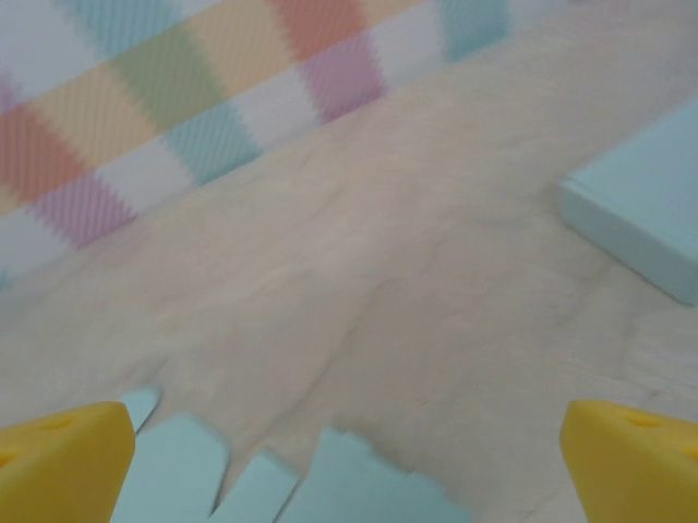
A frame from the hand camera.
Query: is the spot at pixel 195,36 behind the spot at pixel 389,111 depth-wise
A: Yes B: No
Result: B: No
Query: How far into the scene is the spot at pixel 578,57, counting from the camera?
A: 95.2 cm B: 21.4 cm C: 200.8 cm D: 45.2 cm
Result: D: 45.2 cm
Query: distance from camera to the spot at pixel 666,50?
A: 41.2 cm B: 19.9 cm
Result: A: 41.2 cm
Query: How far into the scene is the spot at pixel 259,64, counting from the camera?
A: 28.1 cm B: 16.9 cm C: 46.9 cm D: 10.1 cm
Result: C: 46.9 cm
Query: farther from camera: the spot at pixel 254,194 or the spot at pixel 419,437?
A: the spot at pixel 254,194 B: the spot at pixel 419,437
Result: A: the spot at pixel 254,194
